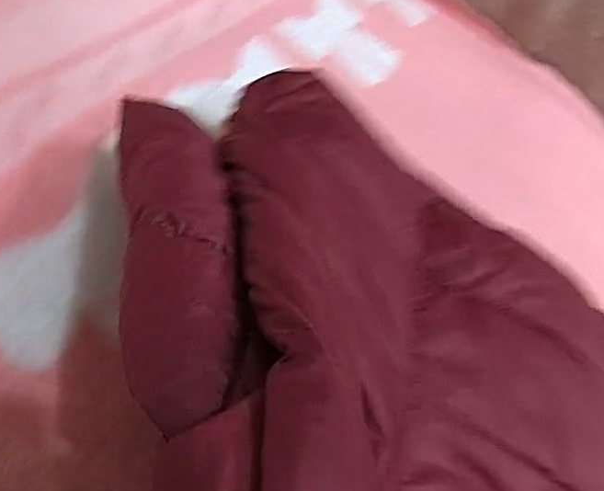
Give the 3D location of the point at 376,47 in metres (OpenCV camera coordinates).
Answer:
(0.061, -0.170, 0.461)

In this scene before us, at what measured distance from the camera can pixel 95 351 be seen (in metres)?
0.181

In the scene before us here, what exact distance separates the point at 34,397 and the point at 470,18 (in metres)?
0.622

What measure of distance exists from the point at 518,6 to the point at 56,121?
1.750 ft

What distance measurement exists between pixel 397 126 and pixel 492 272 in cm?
19.3

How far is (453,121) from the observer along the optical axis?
45.6 cm

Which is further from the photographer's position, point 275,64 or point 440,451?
point 275,64

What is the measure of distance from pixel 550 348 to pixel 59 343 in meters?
0.198

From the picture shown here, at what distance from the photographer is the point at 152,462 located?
0.166 meters

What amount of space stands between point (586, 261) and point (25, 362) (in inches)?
16.91

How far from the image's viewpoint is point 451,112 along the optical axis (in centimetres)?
46.5

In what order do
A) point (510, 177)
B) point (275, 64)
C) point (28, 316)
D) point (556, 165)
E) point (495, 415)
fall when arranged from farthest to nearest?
point (556, 165) > point (510, 177) > point (275, 64) > point (495, 415) > point (28, 316)

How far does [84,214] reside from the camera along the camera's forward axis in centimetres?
21.5

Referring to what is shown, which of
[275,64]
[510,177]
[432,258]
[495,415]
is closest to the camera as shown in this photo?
[495,415]

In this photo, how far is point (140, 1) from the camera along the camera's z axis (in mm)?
334

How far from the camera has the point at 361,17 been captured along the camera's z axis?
0.476 meters

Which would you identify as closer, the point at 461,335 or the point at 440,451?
the point at 440,451

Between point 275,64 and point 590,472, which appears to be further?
point 275,64

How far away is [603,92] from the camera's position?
1.990 ft

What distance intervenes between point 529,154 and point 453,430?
0.376 metres

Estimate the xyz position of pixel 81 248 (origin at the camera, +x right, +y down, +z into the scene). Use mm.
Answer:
(-83, -1, 205)

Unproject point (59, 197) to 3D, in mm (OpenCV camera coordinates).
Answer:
(-96, -23, 214)

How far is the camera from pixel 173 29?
33.6 centimetres
